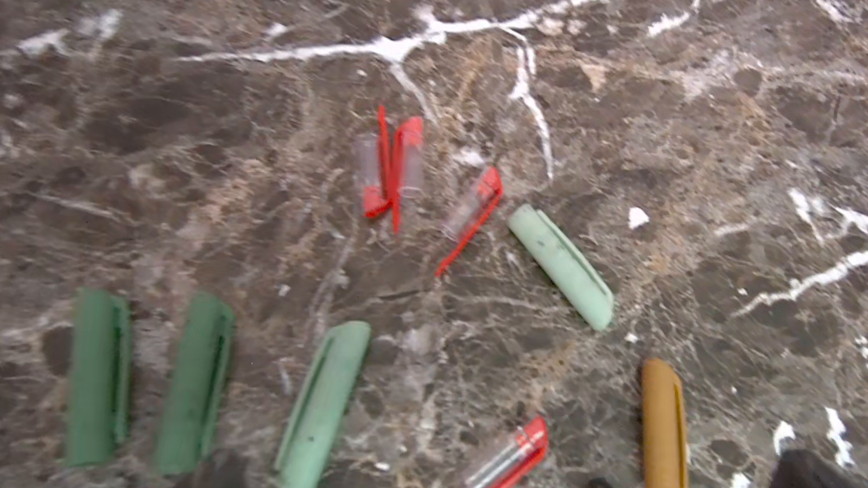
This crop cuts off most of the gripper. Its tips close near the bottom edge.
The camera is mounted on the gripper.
Forward distance along the approach axis, fingertips to the pen caps? [cm]
roughly 12.9 centimeters
how much do we shift the wrist sideways to center the fingers on the pen caps
[cm]
right by 2.2 centimeters
